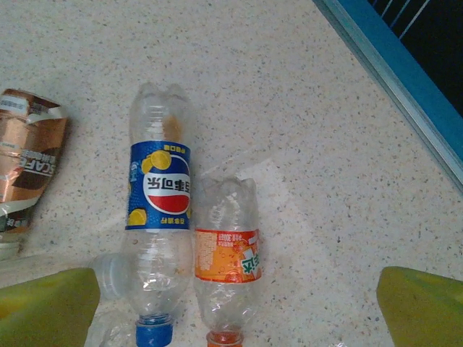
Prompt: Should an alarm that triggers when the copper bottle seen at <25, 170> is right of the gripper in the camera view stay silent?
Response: Yes

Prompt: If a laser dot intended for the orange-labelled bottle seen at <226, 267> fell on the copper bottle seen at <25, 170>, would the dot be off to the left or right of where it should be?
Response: Left

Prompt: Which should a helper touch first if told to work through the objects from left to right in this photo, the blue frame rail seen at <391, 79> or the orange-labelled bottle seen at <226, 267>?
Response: The orange-labelled bottle

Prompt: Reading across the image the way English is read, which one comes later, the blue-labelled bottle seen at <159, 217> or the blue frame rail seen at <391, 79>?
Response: The blue frame rail

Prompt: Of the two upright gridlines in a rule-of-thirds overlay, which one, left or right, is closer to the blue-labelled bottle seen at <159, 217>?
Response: Left

